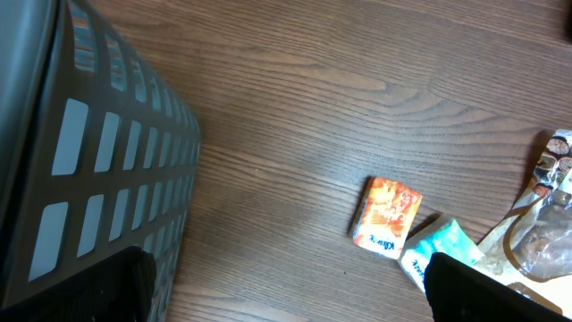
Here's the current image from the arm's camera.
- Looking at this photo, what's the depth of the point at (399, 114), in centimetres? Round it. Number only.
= 33
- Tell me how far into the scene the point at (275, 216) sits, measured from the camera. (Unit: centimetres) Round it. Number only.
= 34
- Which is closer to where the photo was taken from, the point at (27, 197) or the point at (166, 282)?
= point at (27, 197)
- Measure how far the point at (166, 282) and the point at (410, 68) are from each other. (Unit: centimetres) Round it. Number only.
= 35
